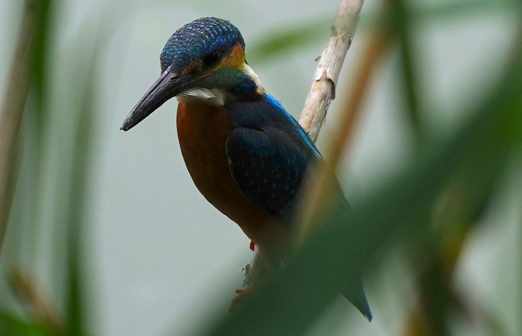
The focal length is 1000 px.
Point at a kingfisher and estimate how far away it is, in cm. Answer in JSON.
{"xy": [235, 136], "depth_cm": 38.3}
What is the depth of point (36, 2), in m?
0.201
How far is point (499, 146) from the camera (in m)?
0.179
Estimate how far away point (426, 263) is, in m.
0.184
